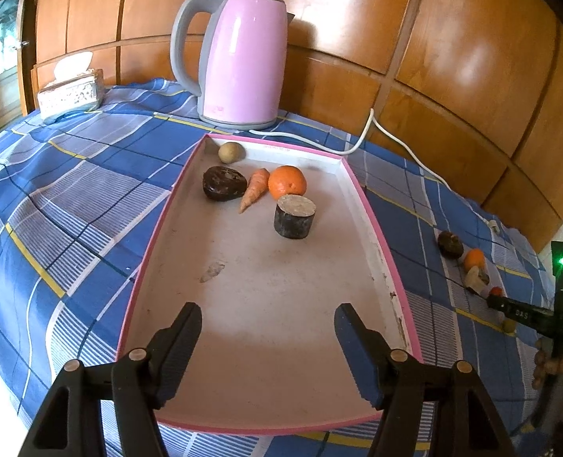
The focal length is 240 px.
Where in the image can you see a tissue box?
(71, 93)

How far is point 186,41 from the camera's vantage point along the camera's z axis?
442 millimetres

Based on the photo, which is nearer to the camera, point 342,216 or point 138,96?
point 342,216

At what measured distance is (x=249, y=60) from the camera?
29.4cm

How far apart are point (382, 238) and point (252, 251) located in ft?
0.38

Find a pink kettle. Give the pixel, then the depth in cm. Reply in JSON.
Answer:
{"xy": [238, 58], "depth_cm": 28.9}

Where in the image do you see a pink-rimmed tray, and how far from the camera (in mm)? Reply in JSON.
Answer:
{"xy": [381, 239], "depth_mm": 207}

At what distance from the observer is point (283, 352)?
143 millimetres

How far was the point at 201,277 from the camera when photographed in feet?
0.55

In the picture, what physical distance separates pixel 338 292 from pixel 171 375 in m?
0.15

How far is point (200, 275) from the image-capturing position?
170mm

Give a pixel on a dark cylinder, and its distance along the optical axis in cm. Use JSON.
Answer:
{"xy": [295, 216], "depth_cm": 20.2}

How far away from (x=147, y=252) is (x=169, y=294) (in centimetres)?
3.4

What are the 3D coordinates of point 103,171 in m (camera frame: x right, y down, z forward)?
(-0.223, -0.076, 0.238)

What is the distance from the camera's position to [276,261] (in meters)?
0.20

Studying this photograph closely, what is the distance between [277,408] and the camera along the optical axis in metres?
0.12

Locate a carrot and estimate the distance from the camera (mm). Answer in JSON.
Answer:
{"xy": [254, 189], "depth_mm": 237}

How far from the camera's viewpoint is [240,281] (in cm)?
17.5

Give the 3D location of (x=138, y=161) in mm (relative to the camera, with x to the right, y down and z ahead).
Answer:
(-182, -89, 265)

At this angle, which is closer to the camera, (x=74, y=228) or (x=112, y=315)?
(x=112, y=315)

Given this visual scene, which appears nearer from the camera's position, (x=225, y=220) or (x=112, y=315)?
(x=112, y=315)

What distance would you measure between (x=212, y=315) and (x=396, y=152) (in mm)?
505
